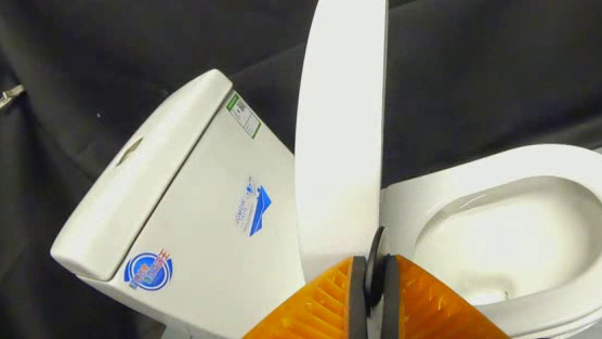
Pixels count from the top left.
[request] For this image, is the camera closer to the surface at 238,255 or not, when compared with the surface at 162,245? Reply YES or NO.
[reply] NO
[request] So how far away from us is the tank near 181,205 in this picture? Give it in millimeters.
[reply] about 364 mm
